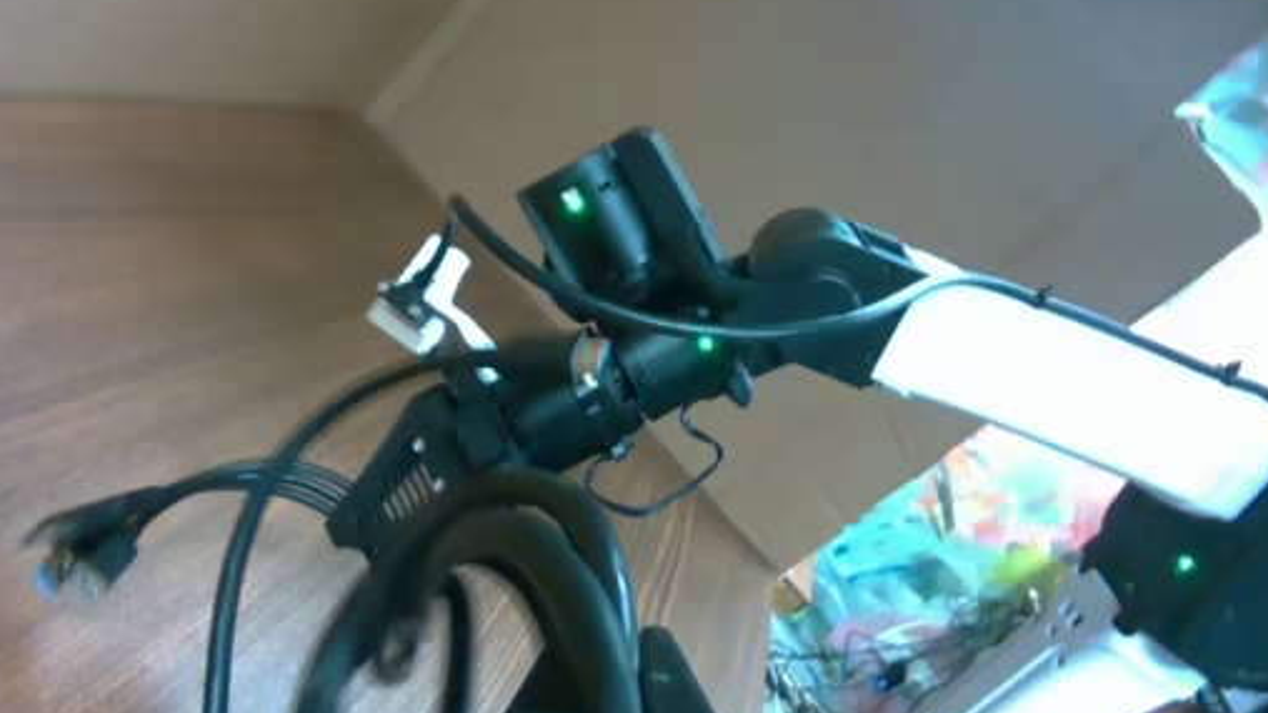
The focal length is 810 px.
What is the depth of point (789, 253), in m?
0.343
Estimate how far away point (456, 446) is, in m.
0.358
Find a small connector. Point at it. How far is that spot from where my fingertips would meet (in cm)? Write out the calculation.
Where the fingertips would meet: pixel (611, 661), depth: about 9.5 cm
Small connector: pixel (86, 534), depth: about 37.9 cm
Forward = object depth - fingertip depth = 37.9 - 9.5 = 28.4 cm
Right of the fingertips: about -25.1 cm
Down from the fingertips: about 4.1 cm
Straight-line distance = sqrt(forward^2 + right^2 + down^2) = sqrt(28.4^2 + (-25.1)^2 + 4.1^2) = 38.1 cm
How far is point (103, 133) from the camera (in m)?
0.616
